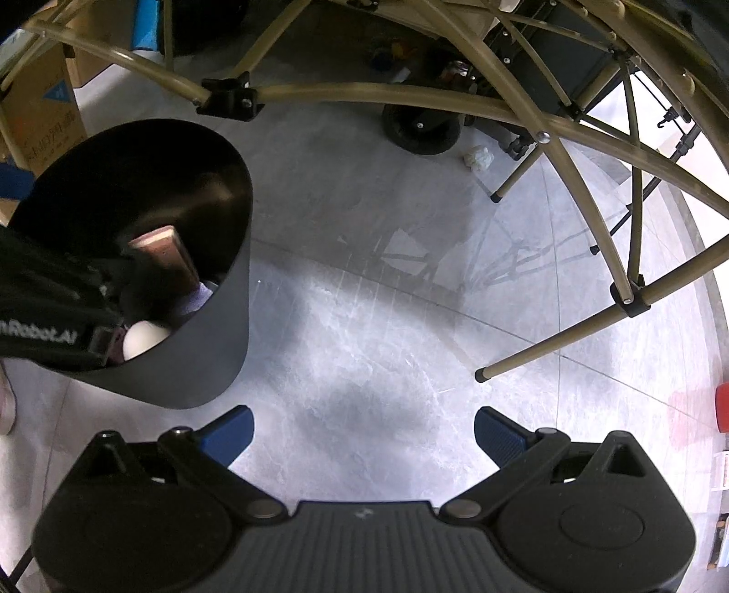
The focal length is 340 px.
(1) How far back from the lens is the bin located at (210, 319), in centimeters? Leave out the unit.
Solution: 19.4
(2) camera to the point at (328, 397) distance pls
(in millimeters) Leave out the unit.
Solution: 459
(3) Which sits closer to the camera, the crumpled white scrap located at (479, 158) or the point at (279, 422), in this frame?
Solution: point at (279, 422)
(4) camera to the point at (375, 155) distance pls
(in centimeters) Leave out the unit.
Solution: 63.8
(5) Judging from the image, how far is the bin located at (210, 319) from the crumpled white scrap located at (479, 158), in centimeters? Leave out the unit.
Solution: 71.8
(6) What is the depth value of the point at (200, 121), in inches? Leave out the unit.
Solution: 21.6
